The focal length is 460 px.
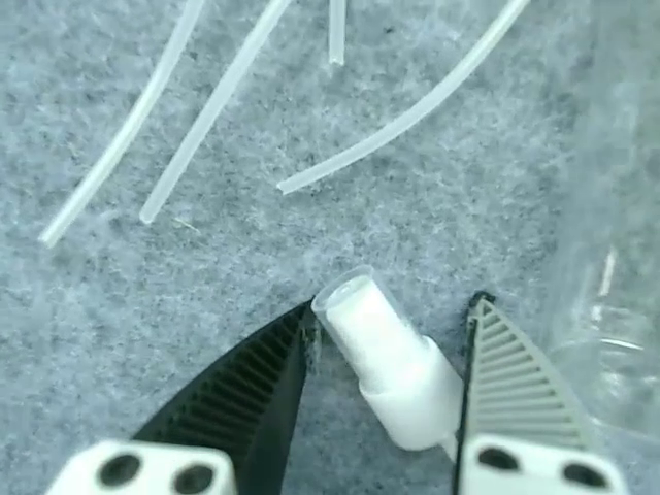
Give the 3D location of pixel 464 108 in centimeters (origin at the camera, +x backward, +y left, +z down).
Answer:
(-10.2, -2.9, -3.0)

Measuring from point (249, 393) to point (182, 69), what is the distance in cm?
7.2

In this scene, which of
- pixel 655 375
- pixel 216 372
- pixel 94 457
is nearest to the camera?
pixel 94 457

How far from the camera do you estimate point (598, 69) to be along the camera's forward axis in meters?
0.097

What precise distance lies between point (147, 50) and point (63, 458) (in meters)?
0.124

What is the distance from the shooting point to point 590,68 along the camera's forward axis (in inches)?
3.84

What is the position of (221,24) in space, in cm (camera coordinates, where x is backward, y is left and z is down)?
(-10.0, 2.3, -4.7)

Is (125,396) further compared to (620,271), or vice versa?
(125,396)

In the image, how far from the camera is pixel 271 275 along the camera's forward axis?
0.119m

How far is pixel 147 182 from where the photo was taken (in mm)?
113

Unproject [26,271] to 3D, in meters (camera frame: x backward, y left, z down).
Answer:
(-0.123, 0.080, 0.007)

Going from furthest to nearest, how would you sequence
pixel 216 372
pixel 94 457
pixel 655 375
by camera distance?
1. pixel 655 375
2. pixel 216 372
3. pixel 94 457

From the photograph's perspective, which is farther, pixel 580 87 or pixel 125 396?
pixel 125 396

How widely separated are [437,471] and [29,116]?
143 millimetres

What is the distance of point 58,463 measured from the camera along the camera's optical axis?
14.6 centimetres

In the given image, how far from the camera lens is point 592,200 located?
0.107 m

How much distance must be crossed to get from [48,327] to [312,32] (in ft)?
0.342

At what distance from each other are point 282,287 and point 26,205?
0.220 feet

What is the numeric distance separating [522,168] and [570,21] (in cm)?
3.1

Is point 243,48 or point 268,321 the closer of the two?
point 243,48

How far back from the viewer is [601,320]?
116mm

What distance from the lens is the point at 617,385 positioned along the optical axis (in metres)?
0.122

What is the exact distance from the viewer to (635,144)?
0.335ft
